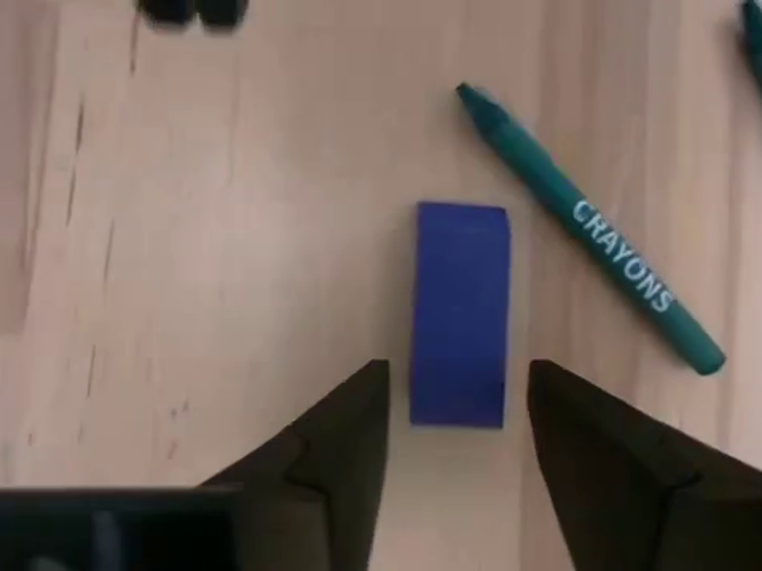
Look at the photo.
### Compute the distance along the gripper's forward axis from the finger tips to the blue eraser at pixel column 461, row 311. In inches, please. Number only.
0.3

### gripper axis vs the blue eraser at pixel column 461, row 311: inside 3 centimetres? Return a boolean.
True

